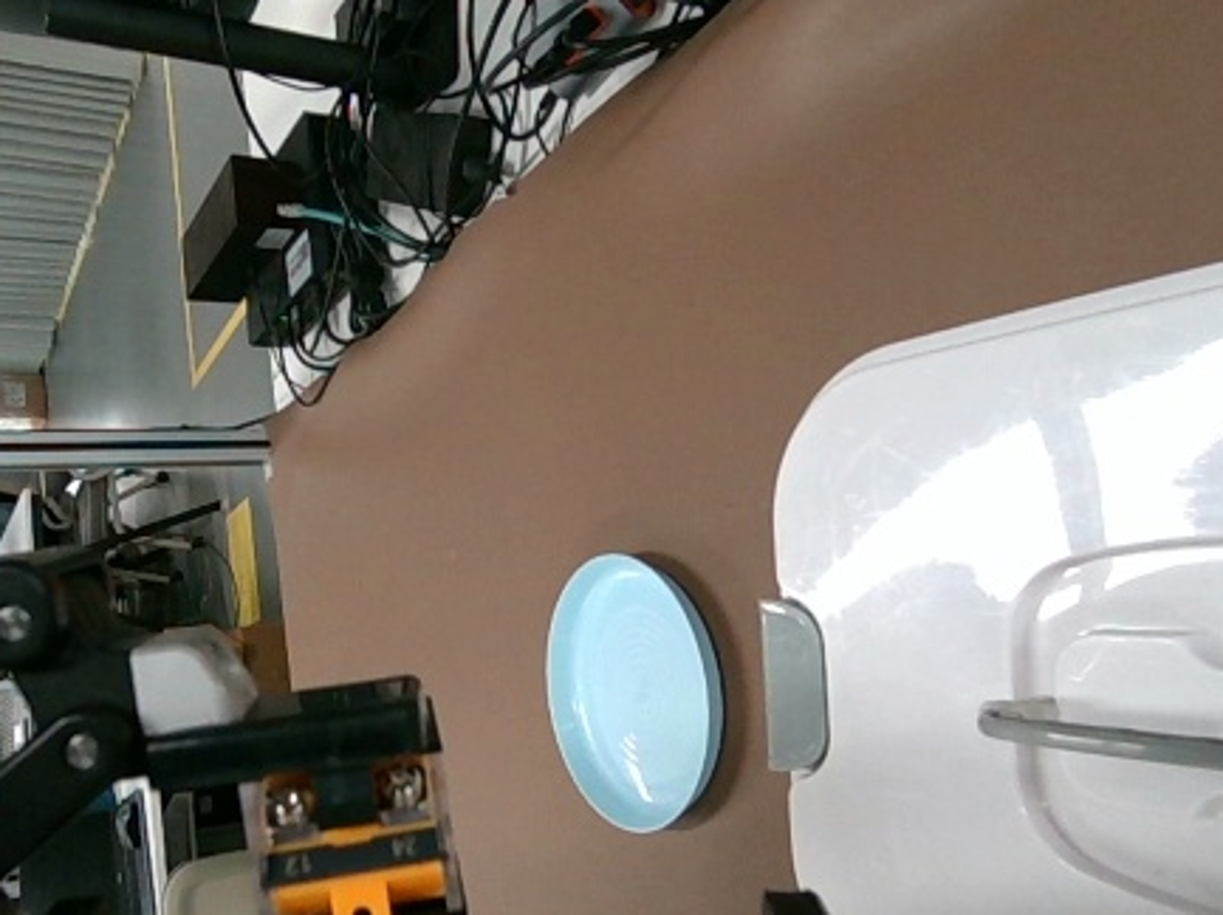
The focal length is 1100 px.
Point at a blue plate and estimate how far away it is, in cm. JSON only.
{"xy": [634, 665], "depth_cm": 73.0}
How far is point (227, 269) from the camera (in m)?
1.23
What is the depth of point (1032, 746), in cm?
32.4
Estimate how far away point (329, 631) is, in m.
1.23
